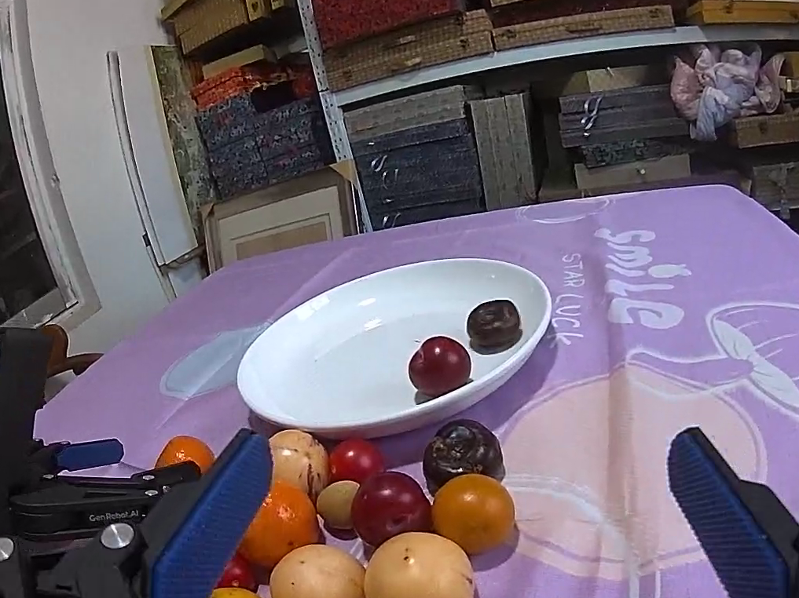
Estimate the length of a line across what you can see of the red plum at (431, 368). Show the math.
Real size: about 4.2 cm
Endpoints: (408, 376), (470, 355)
Apparent size = sqrt((470 - 408)^2 + (376 - 355)^2) = 65 px
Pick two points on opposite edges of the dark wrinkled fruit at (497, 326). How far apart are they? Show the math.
Real size: about 4.1 cm
Endpoints: (466, 332), (521, 322)
Apparent size = sqrt((521 - 466)^2 + (332 - 322)^2) = 56 px
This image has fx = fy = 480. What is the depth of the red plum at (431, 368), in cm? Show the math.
Depth = focal length * real size / apparent size = 480 * 4.2 / 65 = 31.0 cm
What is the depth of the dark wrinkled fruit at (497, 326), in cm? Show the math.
Depth = focal length * real size / apparent size = 480 * 4.1 / 56 = 35.1 cm
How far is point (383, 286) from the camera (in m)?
0.488
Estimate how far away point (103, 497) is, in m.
0.173
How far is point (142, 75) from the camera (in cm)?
132.0
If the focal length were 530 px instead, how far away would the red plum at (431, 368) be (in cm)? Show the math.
Depth = focal length * real size / apparent size = 530 * 4.2 / 65 = 34.2 cm
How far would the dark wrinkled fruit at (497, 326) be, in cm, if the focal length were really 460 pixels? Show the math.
Depth = focal length * real size / apparent size = 460 * 4.1 / 56 = 33.7 cm
